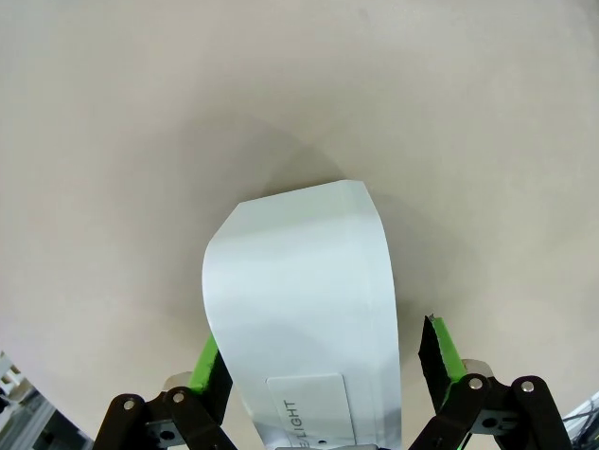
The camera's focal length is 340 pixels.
The depth at the spot at x=150, y=405 is 9.2 cm.
Looking through the camera, the spot at x=425, y=392 is about 18.4 cm away.
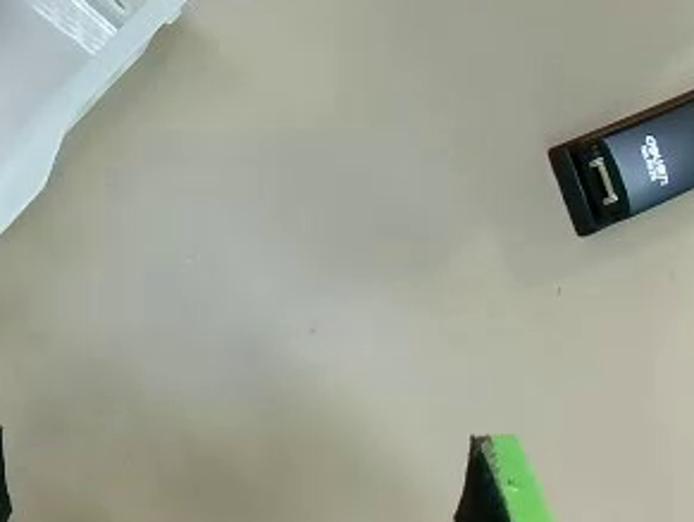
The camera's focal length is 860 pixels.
The depth at the spot at x=108, y=494 is 24.5 cm.
Looking through the camera, the spot at x=602, y=199 is about 28.1 cm away.
